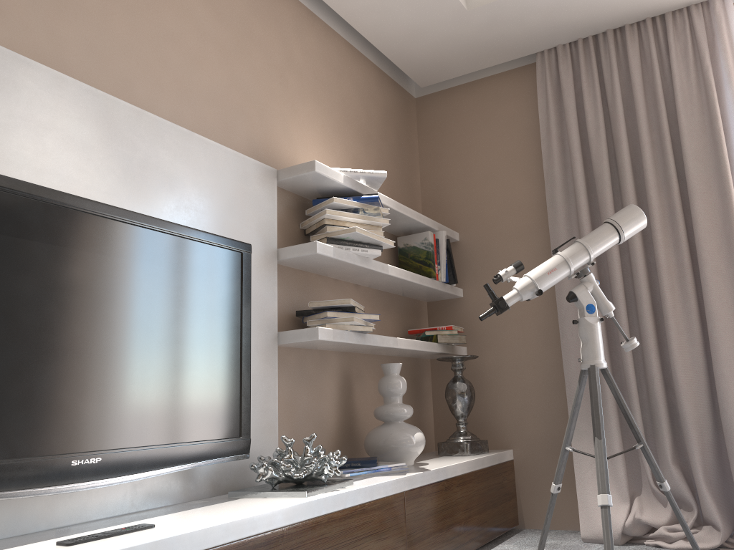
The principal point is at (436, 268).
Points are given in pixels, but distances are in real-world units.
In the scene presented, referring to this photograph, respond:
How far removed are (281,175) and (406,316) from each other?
117 cm

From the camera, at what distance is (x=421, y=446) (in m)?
2.66

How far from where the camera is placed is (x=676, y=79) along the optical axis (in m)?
3.06

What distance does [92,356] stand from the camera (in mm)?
1558

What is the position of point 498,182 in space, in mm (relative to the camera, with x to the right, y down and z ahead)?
(351, -488, 3555)

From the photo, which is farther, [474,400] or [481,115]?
[481,115]

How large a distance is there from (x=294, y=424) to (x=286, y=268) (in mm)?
617

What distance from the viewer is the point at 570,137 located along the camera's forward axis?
3251mm

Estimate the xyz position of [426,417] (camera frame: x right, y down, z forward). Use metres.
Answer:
(-0.06, 0.81, 3.42)

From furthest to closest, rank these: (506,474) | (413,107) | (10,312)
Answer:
(413,107) → (506,474) → (10,312)

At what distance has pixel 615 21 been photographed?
3228 millimetres

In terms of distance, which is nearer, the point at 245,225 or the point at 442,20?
the point at 245,225

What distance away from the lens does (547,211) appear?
3.40 m

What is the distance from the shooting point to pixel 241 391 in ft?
6.49

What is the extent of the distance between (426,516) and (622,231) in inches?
53.2

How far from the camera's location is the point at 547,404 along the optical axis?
10.6 feet

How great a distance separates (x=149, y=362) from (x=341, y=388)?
1161 mm

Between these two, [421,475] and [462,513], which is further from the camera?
[462,513]

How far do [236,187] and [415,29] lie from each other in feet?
4.68

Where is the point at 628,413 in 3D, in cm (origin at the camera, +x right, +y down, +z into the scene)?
(73, 56, 241)

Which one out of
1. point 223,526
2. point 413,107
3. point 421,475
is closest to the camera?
point 223,526

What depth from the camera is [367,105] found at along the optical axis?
335 cm

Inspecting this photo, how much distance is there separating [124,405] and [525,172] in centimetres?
244
